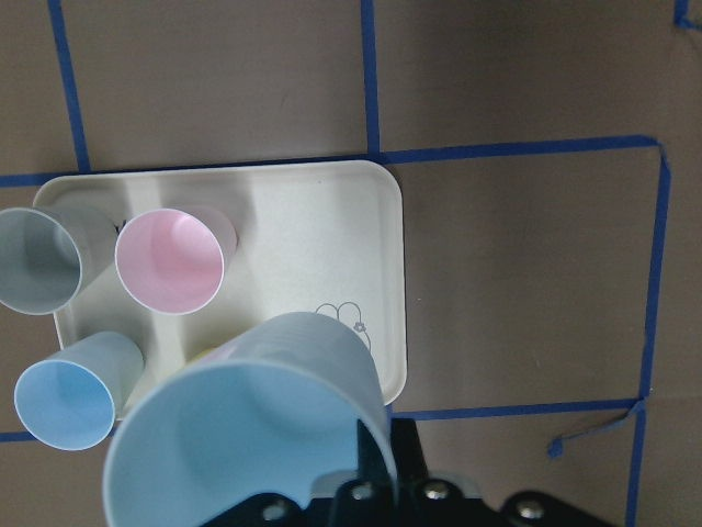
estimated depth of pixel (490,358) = 46 centimetres
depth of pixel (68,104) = 41 centimetres
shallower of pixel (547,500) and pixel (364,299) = pixel (547,500)
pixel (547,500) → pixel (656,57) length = 41 centimetres
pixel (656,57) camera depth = 40 centimetres
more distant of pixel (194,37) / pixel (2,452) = pixel (2,452)
